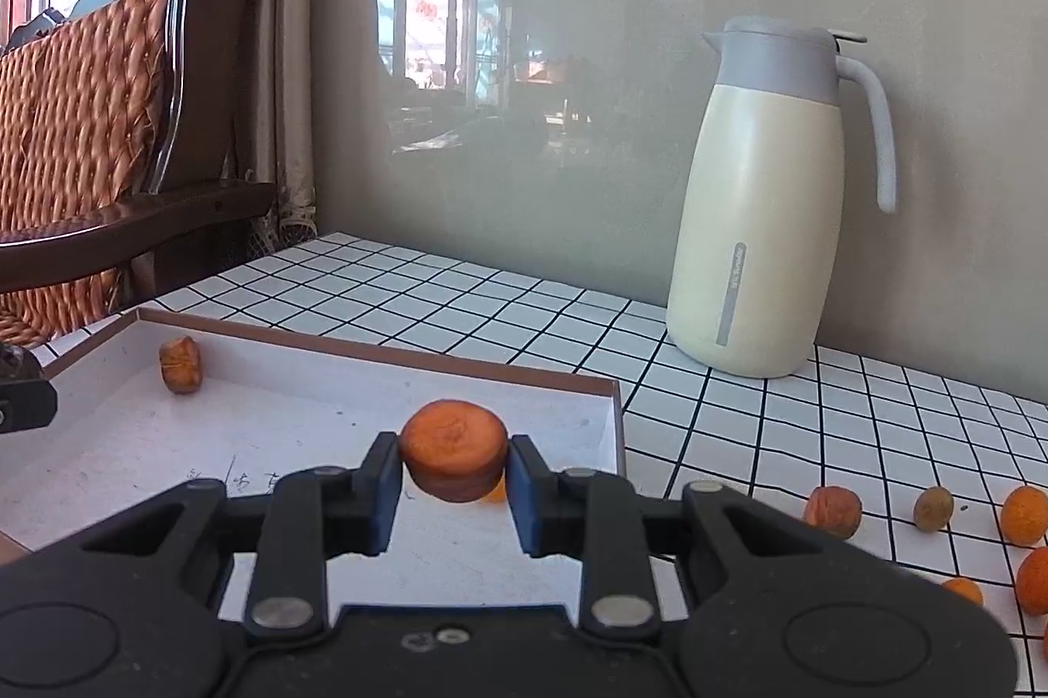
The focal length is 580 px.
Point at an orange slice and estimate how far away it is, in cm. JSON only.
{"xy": [453, 455], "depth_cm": 13.2}
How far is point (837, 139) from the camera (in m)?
0.34
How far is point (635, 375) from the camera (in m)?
0.41
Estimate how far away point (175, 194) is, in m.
0.60
